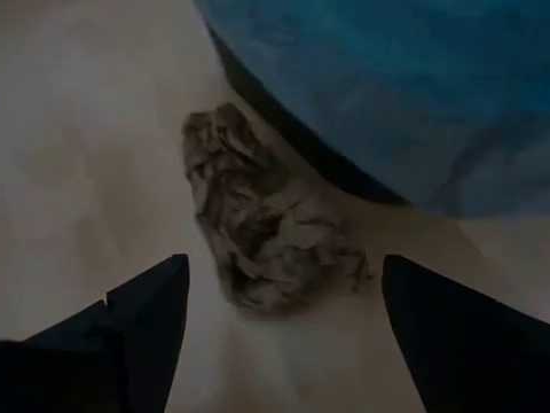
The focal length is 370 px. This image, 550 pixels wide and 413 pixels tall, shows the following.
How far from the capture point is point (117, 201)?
6.72 inches

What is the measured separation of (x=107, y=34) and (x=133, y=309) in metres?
0.223

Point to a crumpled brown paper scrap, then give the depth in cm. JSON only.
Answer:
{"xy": [262, 234], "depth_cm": 13.6}

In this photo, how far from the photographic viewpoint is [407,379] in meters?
0.129

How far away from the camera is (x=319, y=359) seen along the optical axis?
5.23 inches

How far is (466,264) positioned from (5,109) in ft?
0.826

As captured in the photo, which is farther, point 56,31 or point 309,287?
point 56,31

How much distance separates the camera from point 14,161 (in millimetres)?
187

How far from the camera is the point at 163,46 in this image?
0.730 feet

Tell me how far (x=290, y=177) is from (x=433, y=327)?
0.082 m

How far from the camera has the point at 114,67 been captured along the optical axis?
0.217 meters

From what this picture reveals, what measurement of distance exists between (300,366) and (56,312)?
0.332ft

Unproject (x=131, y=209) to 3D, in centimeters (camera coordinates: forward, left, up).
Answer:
(16.8, 6.7, -0.1)

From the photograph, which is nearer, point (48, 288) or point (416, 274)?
point (416, 274)

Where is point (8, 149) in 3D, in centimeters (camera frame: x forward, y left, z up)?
(19.1, 14.5, 3.1)

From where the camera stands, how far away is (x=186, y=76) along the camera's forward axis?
20.8 centimetres

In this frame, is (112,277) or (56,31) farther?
(56,31)

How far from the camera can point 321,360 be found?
13.3 cm
